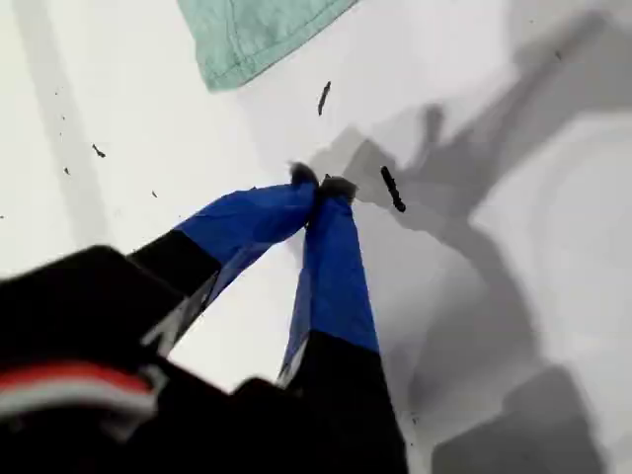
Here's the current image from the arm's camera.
Distance (the surface at [621, 407], the surface at [542, 329]) (cm): 3.1
the surface at [288, 61] depth (from camera) (cm): 17.4
distance from camera to the surface at [621, 407] (cm): 14.8
the surface at [493, 385] z-depth (cm): 16.9
viewer distance to the surface at [571, 351] (cm): 15.2
the surface at [542, 329] depth (from camera) (cm): 15.5
3D dist the surface at [557, 307] to the surface at [493, 385] (cm): 3.7
the surface at [557, 307] depth (from camera) (cm): 15.1
